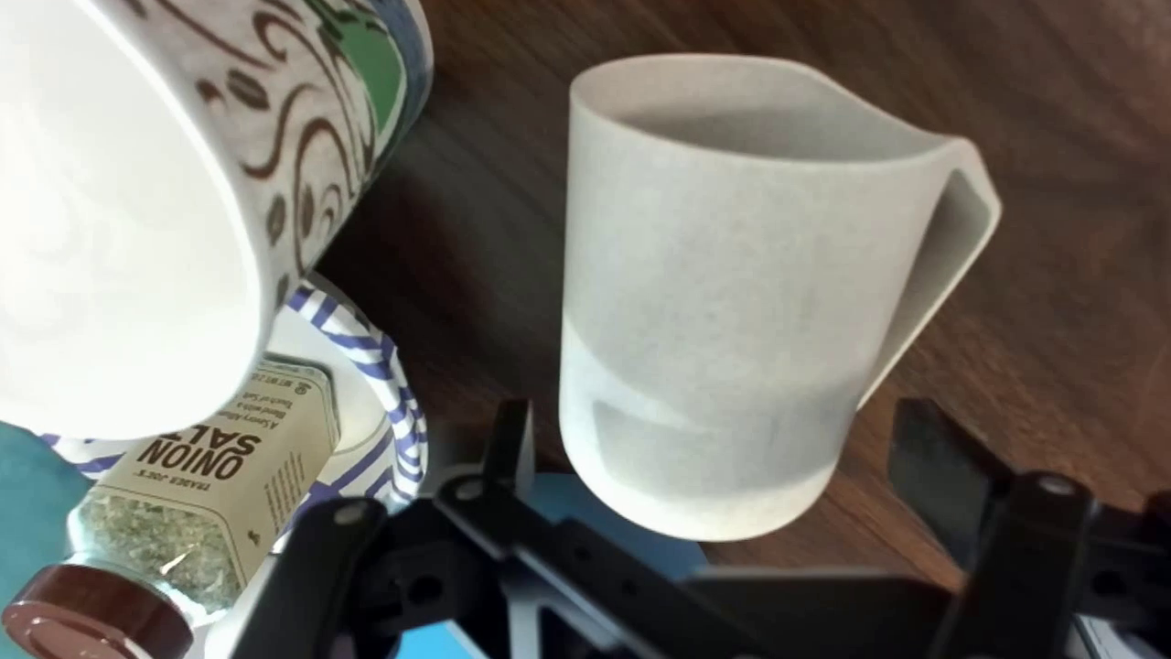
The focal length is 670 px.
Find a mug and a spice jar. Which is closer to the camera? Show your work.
Mug: at (209, 115), depth ≈ 8.5 cm
Spice jar: at (177, 523), depth ≈ 19.1 cm
Depths: 8.5 < 19.1
Answer: mug
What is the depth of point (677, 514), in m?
0.137
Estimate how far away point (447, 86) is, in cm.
18.9
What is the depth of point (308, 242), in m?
0.114
